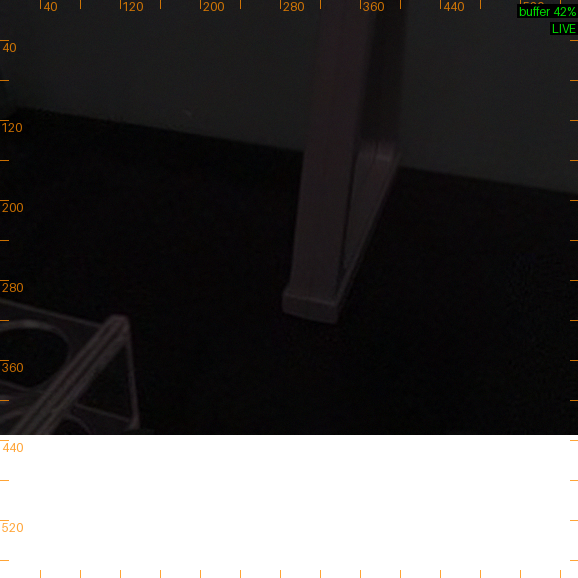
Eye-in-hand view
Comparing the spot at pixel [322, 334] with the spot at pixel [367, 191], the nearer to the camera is the spot at pixel [322, 334].
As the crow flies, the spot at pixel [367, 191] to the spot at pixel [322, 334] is 112 mm.
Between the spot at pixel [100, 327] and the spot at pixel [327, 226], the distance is 139 mm.
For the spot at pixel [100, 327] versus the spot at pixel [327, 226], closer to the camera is the spot at pixel [100, 327].
